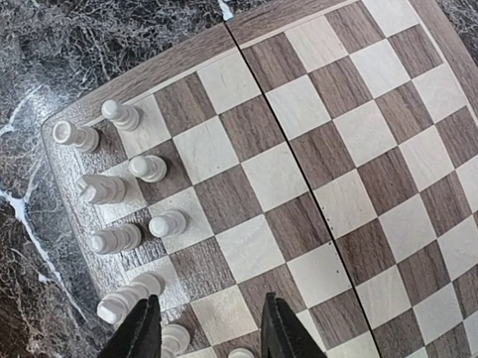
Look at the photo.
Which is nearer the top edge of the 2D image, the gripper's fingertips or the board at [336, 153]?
the board at [336, 153]
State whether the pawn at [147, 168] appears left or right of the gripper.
left
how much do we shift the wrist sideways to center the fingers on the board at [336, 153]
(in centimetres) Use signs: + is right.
+7.0
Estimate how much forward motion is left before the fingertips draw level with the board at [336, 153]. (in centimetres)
9.9
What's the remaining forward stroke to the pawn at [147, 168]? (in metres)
0.086
